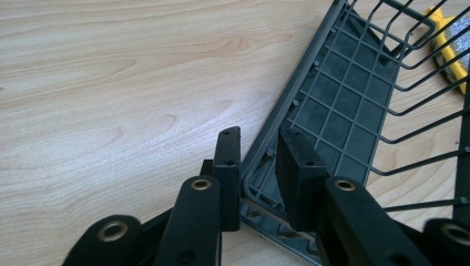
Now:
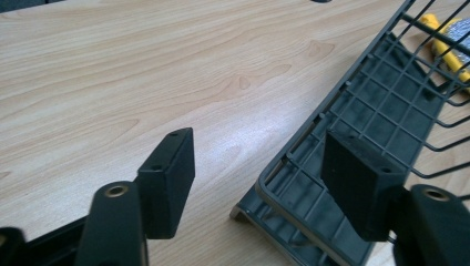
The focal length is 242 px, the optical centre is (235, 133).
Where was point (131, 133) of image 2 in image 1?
[126, 72]
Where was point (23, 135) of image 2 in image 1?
[19, 57]
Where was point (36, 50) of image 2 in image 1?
out of view
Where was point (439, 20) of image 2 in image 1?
[445, 17]
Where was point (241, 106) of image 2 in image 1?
[237, 65]
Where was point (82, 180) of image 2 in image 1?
[72, 107]
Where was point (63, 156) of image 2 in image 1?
[57, 83]
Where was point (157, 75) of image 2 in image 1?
[160, 23]
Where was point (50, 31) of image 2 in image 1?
out of view
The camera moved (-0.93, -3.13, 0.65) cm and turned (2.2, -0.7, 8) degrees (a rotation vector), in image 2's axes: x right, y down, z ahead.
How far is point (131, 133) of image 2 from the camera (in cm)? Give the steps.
In image 1: (126, 72)
Lens distortion: small
With the camera's turn undone = (126, 72) rotated by (-2.2, 0.7, -8) degrees = (124, 97)
Parallax in y = 97 - 133 = -36 px
Pixels from centre = 97 - 133 = -36 px
Depth = (focal length * move down - pixels from centre * move ahead) / parallax = (242 * (-3.13) - (-36) * 0.65) / (-36) = (-757.46 - (-23.4)) / (-36) = -734.06 / (-36) = 20.4 cm
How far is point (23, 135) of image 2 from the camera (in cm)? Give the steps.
In image 1: (19, 57)
Lens distortion: small
With the camera's turn undone = (19, 57) rotated by (-2.2, 0.7, -8) degrees = (18, 98)
Parallax in y = 98 - 135 = -37 px
Pixels from centre = 98 - 133 = -35 px
Depth = (focal length * move down - pixels from centre * move ahead) / parallax = (242 * (-3.13) - (-35) * 0.65) / (-37) = (-757.46 - (-22.75)) / (-37) = -734.71 / (-37) = 19.9 cm
